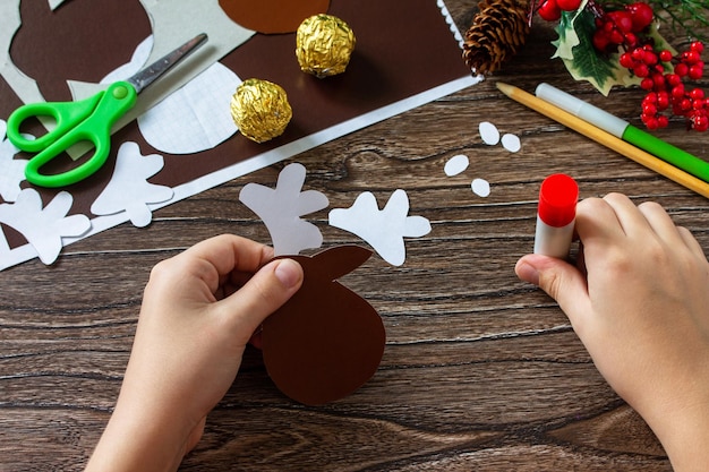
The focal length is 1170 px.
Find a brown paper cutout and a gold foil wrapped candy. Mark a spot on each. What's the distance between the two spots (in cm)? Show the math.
Brown paper cutout: at (324, 332), depth ≈ 53.2 cm
Gold foil wrapped candy: at (324, 45), depth ≈ 58.2 cm
Offset in the image plane ≈ 13.8 cm
Depth offset = 58.2 - 53.2 = 5.0 cm
Straight-line distance = √(offset in the image plane² + depth offset²) = √(13.8² + 5.0²) = 14.7 cm
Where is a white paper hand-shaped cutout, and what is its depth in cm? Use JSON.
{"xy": [382, 224], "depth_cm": 57.0}
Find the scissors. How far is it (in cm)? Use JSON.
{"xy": [86, 121], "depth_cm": 59.3}
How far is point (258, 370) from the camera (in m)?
0.54
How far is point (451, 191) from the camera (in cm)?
57.8
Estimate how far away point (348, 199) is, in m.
0.58
